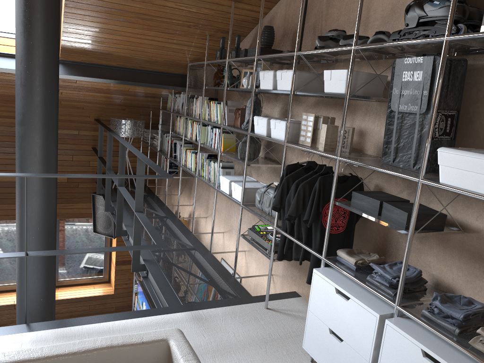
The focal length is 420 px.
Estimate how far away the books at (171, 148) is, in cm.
547.0
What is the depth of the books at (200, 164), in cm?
445.2
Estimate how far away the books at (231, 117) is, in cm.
383.0
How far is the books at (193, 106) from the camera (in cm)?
482.7
